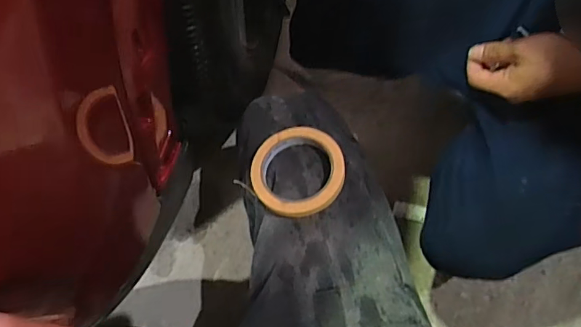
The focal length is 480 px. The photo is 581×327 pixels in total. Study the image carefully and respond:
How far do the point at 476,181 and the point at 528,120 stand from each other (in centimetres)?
9.1

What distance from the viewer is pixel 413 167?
849 mm

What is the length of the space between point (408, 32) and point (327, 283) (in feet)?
1.102

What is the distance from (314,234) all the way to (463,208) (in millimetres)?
201

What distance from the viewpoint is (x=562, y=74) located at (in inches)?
25.24

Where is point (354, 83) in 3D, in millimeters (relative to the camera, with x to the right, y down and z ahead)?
(121, -150, 915)

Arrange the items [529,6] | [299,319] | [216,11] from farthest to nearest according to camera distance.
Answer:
1. [529,6]
2. [299,319]
3. [216,11]

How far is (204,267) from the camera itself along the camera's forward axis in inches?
32.62

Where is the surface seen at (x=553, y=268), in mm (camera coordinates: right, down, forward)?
(425, 170, 784)

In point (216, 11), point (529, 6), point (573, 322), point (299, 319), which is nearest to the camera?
point (216, 11)

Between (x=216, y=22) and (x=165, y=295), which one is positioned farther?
(x=165, y=295)

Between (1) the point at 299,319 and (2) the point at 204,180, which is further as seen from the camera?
(2) the point at 204,180

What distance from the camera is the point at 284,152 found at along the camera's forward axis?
22.49 inches

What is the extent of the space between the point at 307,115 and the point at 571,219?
0.328 metres

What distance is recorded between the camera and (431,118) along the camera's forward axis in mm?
790

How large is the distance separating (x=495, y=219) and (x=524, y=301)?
0.979ft

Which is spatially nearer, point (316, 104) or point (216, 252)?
point (316, 104)

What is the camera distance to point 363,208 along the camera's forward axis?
54.2cm

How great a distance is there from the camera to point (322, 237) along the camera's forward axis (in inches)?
20.35

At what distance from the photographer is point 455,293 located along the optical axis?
2.655ft

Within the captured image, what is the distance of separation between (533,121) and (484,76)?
74 millimetres

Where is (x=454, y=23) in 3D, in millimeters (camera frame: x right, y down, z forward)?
(207, -178, 613)

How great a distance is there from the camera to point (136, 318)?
0.808m
